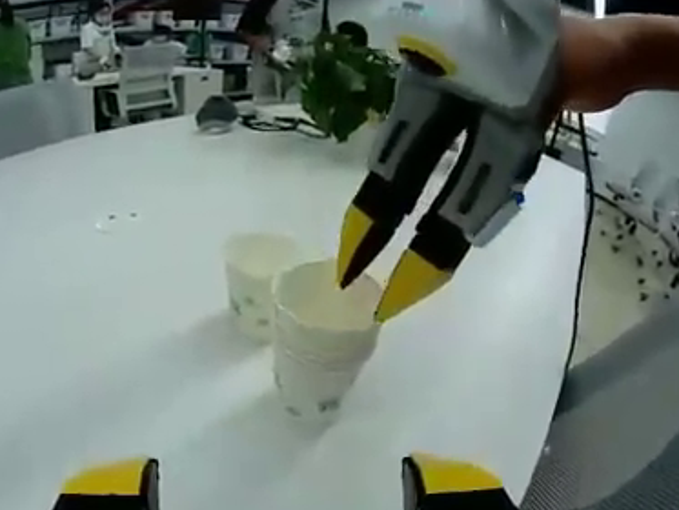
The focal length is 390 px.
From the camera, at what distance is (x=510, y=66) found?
5.01 inches

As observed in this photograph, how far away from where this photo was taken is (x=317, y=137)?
105.5cm

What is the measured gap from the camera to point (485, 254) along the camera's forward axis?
0.60 metres

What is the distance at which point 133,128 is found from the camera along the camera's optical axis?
0.99 metres

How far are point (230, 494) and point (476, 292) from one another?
39.5 centimetres

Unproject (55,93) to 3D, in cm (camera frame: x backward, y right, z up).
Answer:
(-79.9, -77.0, 48.0)

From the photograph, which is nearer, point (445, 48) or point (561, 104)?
point (445, 48)

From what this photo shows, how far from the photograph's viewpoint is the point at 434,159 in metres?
0.20

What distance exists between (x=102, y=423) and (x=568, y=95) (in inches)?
14.85

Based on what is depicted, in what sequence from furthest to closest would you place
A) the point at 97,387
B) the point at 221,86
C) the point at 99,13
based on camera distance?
the point at 99,13
the point at 221,86
the point at 97,387

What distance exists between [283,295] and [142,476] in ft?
0.59

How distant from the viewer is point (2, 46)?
123.1 centimetres

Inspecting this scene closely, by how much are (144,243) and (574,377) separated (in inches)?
22.63

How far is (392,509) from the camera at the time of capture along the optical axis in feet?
0.76

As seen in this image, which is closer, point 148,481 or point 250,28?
point 148,481

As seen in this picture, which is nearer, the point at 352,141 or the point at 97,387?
the point at 97,387

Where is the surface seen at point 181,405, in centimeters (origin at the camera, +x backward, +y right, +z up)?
(-27.6, -12.6, -12.1)

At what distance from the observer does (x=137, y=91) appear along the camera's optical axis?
2535 millimetres

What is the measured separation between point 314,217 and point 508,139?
458 millimetres

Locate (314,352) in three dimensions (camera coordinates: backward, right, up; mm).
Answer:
(-232, -15, -60)

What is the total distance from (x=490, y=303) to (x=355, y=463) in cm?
30.4

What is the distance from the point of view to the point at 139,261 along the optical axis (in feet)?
1.41

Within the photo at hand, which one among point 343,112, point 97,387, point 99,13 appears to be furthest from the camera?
point 99,13
